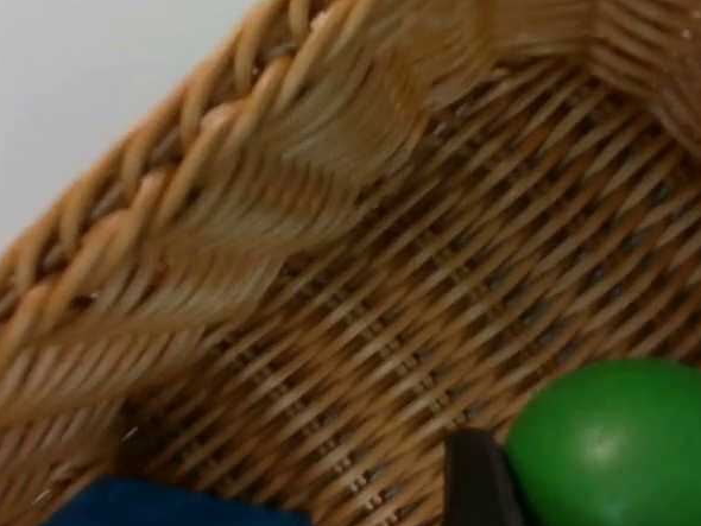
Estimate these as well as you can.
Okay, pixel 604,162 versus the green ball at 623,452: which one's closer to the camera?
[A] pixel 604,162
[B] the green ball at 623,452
[B]
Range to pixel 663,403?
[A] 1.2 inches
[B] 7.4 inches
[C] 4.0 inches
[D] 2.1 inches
[C]
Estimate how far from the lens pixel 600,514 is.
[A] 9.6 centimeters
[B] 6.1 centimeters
[A]
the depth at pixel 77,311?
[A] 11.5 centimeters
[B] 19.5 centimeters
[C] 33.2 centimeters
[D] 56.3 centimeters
[A]
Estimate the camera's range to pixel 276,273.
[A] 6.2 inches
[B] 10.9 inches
[A]
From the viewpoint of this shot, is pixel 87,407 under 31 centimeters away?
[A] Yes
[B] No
[A]
